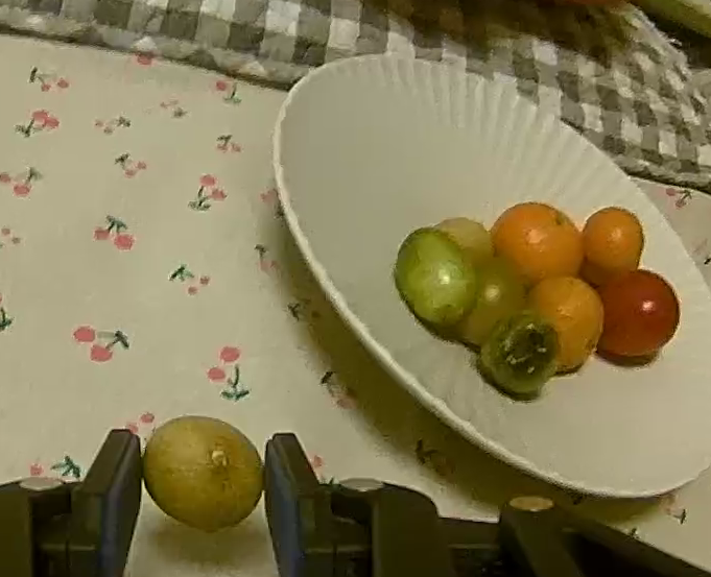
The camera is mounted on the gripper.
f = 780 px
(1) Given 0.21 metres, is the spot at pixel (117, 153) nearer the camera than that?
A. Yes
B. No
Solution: B.
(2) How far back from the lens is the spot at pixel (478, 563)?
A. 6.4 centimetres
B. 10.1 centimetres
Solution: B.
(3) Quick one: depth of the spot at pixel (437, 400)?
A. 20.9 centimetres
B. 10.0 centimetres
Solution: A.
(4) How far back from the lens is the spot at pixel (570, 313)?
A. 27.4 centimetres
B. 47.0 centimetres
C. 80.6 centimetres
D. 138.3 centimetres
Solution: A.
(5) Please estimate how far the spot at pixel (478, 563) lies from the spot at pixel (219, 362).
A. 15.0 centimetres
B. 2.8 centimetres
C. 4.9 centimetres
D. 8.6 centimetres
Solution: A.
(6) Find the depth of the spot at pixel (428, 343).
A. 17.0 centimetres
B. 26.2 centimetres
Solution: B.
